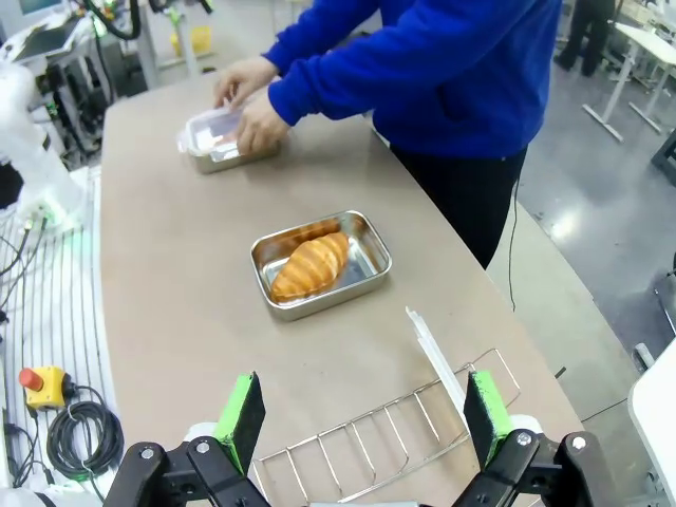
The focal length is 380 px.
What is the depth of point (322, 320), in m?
0.540
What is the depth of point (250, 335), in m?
0.524
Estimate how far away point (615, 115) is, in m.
2.591
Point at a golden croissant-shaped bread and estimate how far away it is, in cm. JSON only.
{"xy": [315, 263], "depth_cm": 54.7}
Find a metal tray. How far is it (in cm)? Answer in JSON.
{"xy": [370, 261], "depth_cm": 59.8}
